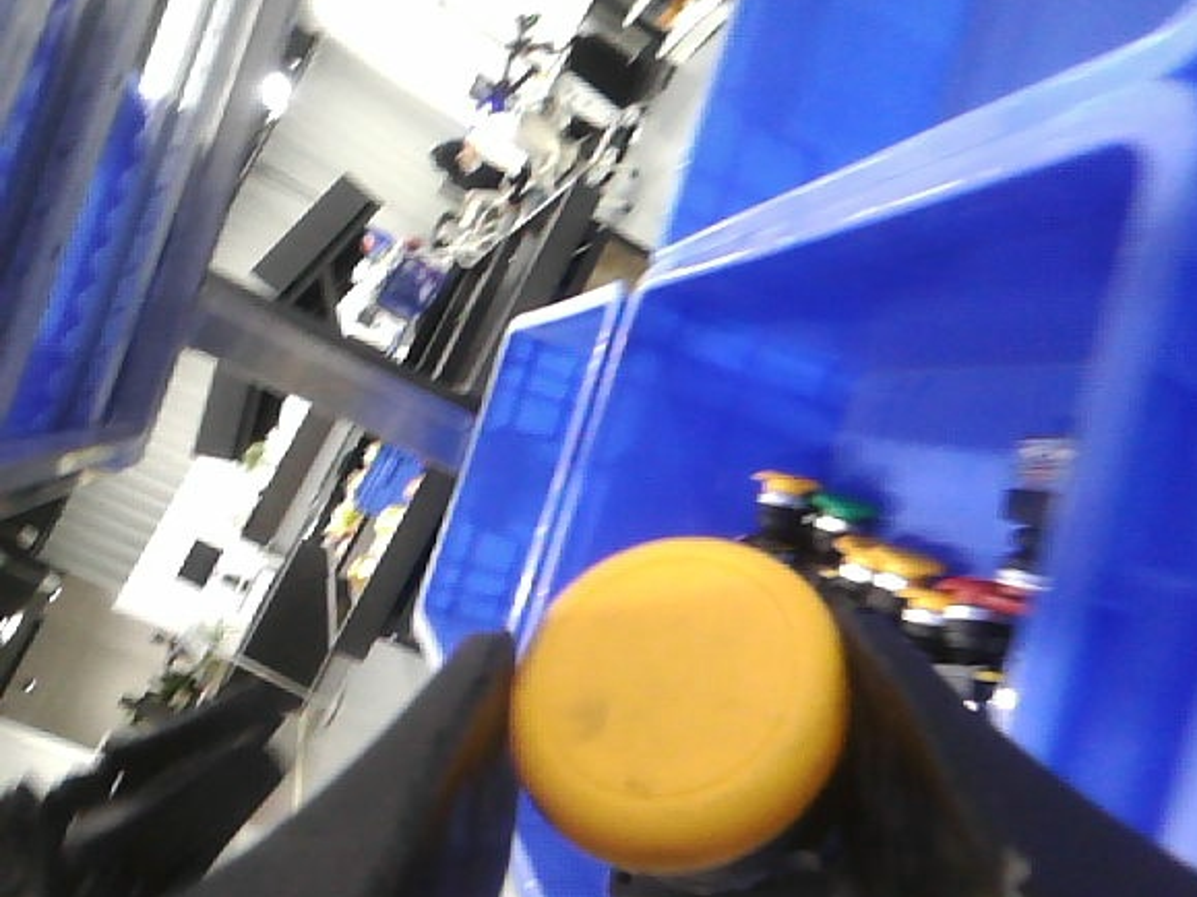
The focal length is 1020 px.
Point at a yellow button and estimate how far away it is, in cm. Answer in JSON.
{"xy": [683, 703], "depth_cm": 10.6}
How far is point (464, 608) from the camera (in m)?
1.066
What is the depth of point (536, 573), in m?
0.656
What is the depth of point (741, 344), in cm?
62.7
